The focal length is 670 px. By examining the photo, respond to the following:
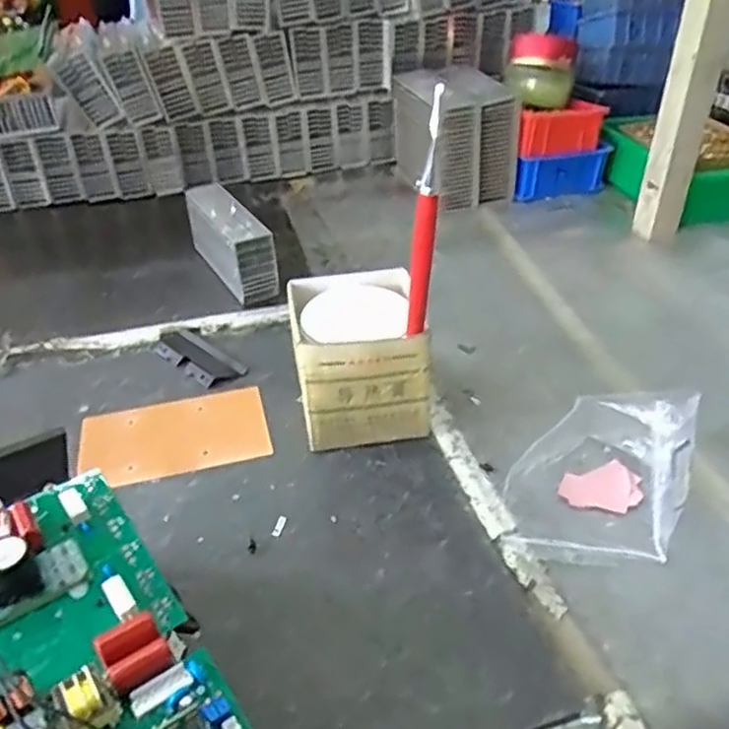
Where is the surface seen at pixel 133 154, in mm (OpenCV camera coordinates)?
(-343, -313, 1001)

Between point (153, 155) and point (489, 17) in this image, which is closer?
point (153, 155)

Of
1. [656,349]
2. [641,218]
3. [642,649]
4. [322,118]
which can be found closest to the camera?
[642,649]

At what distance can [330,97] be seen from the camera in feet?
3.568

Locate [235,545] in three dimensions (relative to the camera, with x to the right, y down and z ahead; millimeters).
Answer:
(-94, 133, 494)

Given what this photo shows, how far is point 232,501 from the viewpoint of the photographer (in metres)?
0.528

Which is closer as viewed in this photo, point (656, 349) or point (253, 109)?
point (656, 349)

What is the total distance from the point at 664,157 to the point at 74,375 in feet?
2.392

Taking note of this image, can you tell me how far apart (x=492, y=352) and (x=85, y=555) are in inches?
17.36

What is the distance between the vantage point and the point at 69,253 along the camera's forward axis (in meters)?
1.003

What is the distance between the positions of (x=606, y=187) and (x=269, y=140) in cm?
52.6

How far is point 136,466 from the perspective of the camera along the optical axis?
21.95 inches

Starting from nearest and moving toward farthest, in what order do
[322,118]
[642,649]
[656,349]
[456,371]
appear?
[642,649] < [456,371] < [656,349] < [322,118]

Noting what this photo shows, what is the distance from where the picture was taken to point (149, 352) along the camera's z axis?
2.277 feet

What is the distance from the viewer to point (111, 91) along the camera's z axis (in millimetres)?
944

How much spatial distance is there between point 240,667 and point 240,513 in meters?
0.125

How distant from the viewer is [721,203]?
903 mm

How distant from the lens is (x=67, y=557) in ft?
1.193

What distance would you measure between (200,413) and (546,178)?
646 millimetres

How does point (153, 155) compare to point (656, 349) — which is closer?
point (656, 349)

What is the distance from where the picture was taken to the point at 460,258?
0.833 m

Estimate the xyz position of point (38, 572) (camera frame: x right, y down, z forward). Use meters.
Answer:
(-0.165, 0.106, 0.342)

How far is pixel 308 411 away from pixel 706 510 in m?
0.314
